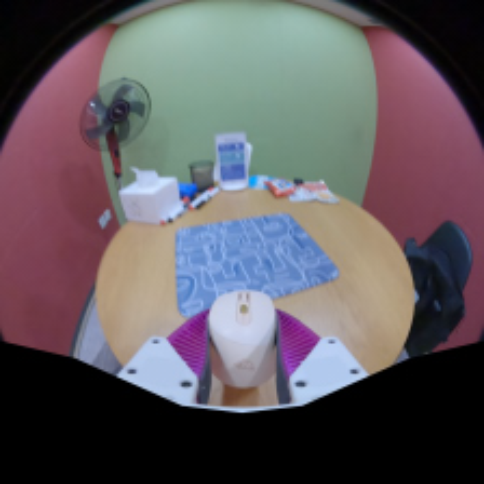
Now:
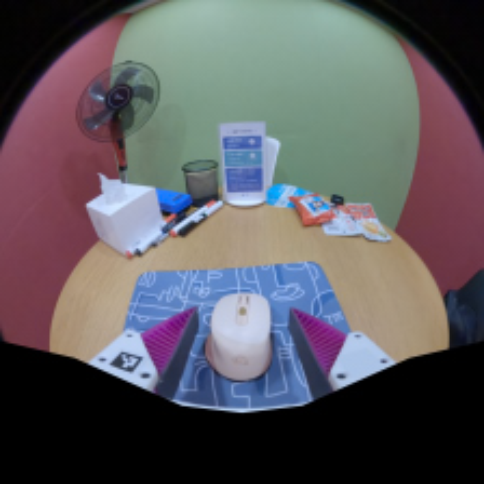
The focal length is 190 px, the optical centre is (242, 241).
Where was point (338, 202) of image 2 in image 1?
[298, 182]
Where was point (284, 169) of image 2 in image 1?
[255, 167]
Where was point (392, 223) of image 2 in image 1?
[356, 204]
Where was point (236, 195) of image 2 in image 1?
[228, 183]
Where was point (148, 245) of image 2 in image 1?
[176, 215]
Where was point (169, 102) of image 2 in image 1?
[153, 115]
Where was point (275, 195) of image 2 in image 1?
[254, 181]
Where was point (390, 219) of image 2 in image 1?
[353, 201]
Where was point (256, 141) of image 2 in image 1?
[239, 145]
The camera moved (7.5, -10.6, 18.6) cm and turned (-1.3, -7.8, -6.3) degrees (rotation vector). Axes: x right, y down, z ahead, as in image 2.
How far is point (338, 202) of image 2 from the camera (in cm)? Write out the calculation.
In image 1: (298, 182)
Lens distortion: too large to triangulate
Estimated depth ≈ 46.8 cm
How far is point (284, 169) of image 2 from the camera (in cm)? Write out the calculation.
In image 1: (255, 167)
Lens distortion: too large to triangulate
Estimated depth ≈ 116.0 cm
